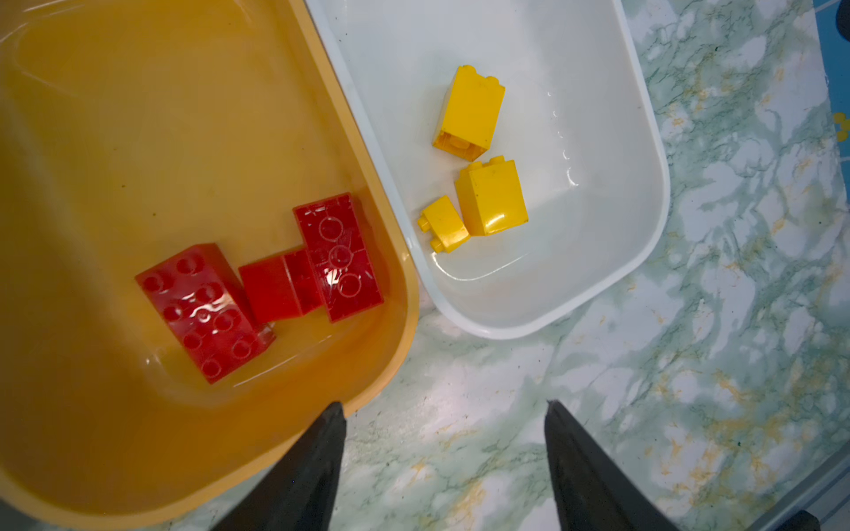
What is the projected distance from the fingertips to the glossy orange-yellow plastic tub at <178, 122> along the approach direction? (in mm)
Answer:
Looks like 119 mm.
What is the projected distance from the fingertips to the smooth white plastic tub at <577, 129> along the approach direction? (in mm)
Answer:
Looks like 169 mm.
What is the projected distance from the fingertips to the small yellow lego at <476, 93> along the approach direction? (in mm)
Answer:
Looks like 136 mm.
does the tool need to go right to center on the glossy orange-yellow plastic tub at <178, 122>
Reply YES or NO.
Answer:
NO.
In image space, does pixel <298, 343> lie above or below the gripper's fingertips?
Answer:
In the image, pixel <298, 343> is above the gripper's fingertips.
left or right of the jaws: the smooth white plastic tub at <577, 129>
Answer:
right
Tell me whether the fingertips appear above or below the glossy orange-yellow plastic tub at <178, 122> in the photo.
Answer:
The fingertips appear below the glossy orange-yellow plastic tub at <178, 122> in the photo.
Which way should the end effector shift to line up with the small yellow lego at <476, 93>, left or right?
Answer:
For the small yellow lego at <476, 93>, it's right.
